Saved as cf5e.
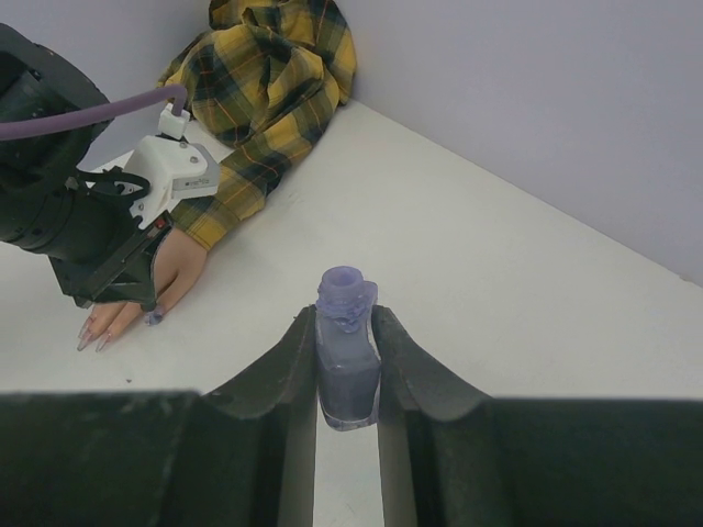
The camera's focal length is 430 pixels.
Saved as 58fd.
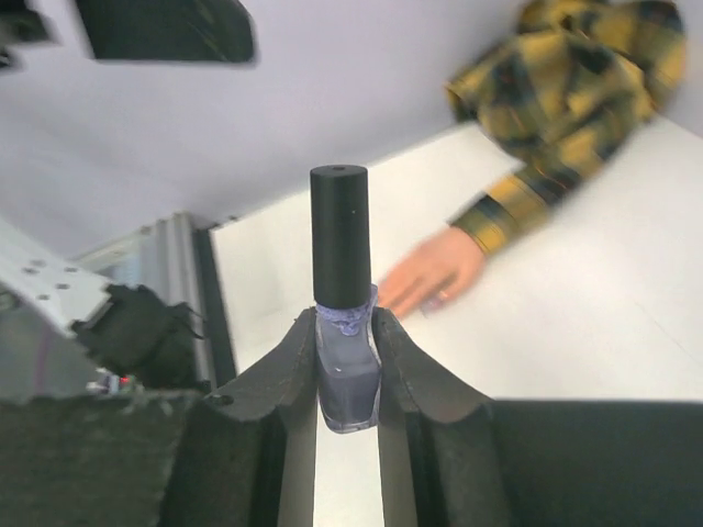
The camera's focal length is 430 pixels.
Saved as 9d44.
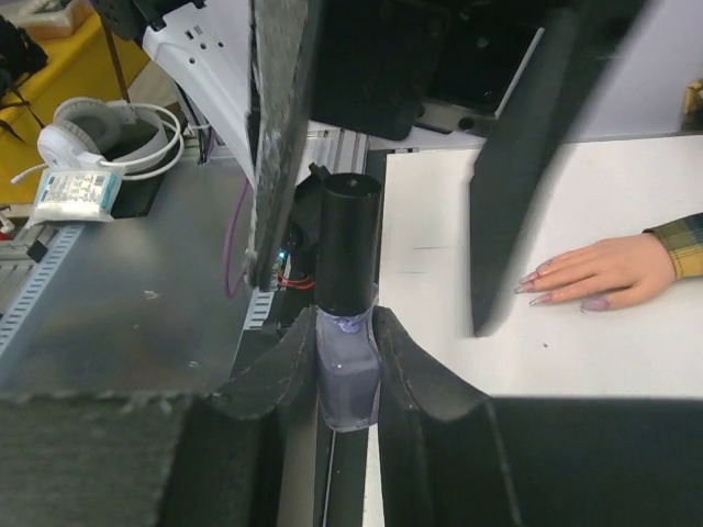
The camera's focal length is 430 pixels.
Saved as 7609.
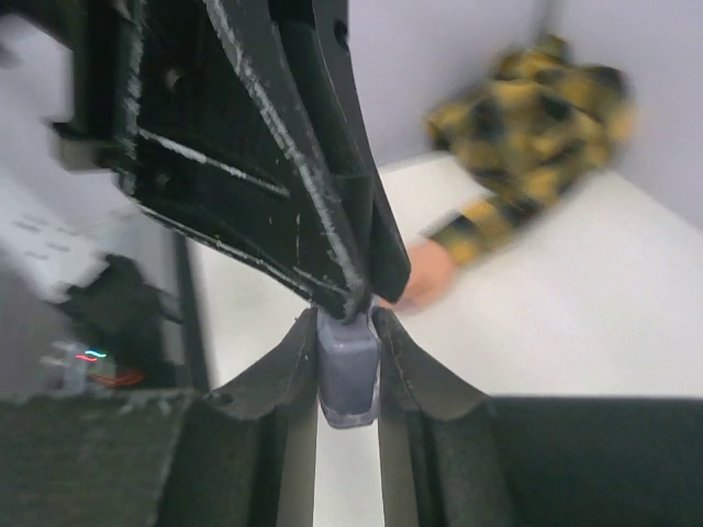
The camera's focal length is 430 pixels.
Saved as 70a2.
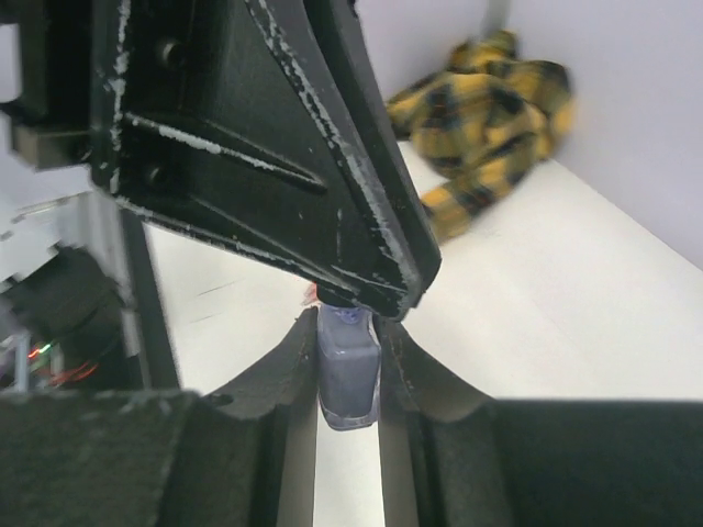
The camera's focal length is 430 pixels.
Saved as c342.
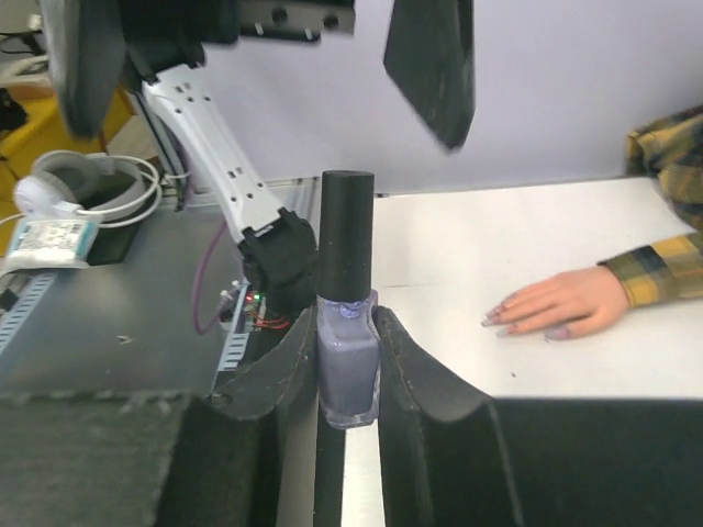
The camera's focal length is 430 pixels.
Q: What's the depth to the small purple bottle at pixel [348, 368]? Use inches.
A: Roughly 4.5 inches
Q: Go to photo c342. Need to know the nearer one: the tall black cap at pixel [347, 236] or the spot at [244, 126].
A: The tall black cap at pixel [347, 236]
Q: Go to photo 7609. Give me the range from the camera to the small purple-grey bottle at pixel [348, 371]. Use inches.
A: Roughly 4.4 inches
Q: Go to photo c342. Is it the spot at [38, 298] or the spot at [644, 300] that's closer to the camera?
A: The spot at [644, 300]
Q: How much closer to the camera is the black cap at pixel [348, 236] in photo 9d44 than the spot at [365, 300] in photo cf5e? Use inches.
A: 0.9 inches
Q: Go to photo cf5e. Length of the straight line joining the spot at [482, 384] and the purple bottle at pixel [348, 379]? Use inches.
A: Roughly 13.3 inches
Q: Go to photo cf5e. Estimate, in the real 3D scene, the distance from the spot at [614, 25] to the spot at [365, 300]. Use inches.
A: Roughly 16.8 inches
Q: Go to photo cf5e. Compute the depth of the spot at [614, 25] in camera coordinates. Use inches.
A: Roughly 15.4 inches
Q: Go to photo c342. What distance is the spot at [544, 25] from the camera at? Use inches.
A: Roughly 24.3 inches
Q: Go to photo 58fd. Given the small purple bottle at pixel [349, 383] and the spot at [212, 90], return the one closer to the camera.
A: The small purple bottle at pixel [349, 383]
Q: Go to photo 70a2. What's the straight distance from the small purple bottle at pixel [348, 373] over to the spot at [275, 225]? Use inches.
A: Roughly 1.7 inches
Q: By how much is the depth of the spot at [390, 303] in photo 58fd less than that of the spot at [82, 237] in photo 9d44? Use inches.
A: 6.9 inches
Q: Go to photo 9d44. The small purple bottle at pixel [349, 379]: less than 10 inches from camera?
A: Yes
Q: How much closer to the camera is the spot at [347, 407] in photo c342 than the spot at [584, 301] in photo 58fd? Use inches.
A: 14.3 inches
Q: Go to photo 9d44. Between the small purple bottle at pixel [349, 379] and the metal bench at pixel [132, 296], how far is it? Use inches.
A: Roughly 22.7 inches
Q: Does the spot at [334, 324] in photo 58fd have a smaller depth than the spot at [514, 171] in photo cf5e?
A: Yes
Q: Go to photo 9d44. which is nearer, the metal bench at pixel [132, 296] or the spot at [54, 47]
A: The metal bench at pixel [132, 296]
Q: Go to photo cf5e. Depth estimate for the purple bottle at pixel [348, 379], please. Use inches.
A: Roughly 4.4 inches
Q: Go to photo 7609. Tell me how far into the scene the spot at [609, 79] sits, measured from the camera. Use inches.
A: Roughly 26.3 inches
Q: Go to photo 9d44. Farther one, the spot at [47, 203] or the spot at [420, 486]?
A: The spot at [47, 203]
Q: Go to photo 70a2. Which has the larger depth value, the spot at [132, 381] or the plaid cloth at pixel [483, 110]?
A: The plaid cloth at pixel [483, 110]
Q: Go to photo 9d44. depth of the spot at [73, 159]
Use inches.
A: Roughly 27.1 inches
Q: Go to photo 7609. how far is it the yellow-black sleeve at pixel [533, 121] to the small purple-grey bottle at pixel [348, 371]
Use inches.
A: Roughly 27.4 inches
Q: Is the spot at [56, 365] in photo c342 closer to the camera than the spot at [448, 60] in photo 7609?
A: Yes
